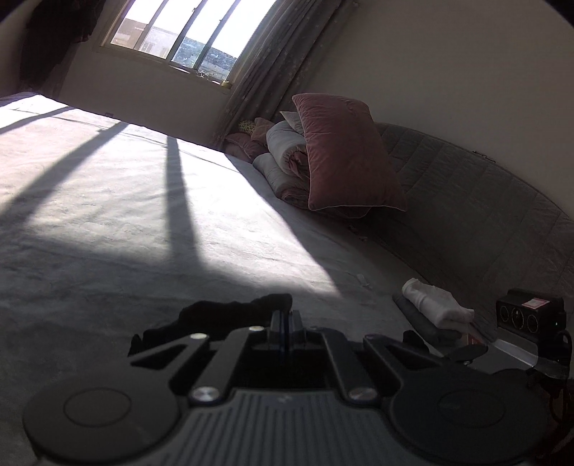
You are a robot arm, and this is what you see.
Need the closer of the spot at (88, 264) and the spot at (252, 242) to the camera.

spot at (88, 264)

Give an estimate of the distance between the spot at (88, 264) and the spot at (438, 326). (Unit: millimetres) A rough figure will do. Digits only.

680

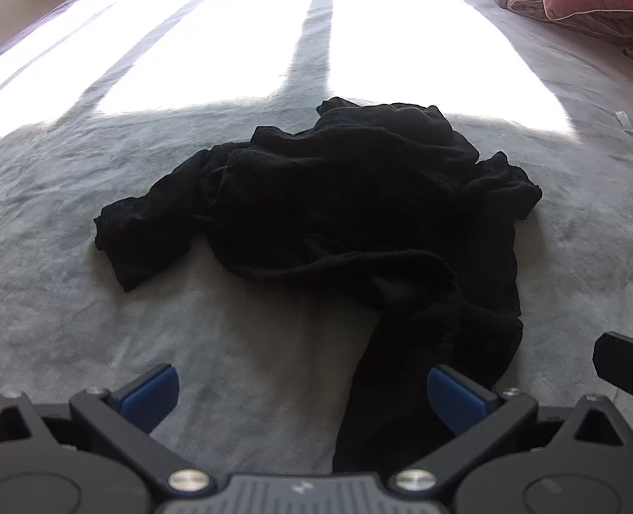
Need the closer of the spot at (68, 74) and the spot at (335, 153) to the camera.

spot at (335, 153)

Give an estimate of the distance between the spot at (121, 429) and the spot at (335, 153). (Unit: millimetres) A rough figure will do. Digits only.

220

